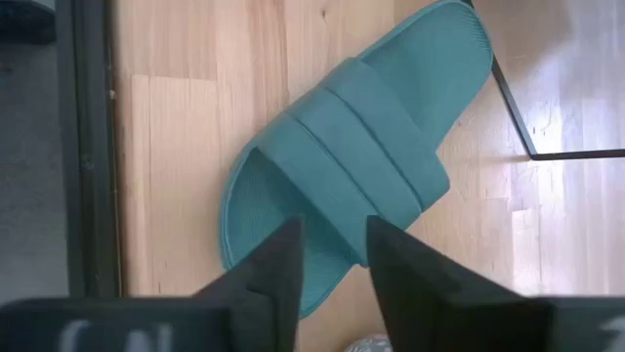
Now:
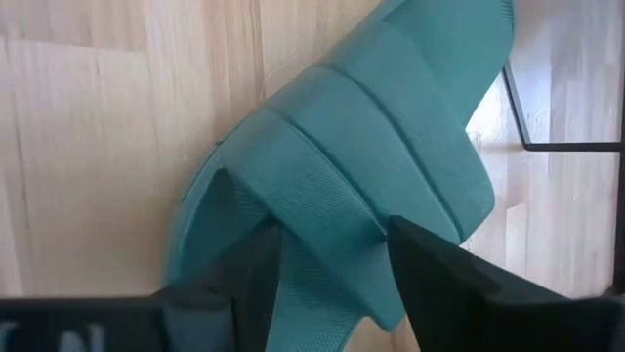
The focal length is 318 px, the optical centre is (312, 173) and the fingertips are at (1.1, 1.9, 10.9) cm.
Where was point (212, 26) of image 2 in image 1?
[255, 64]
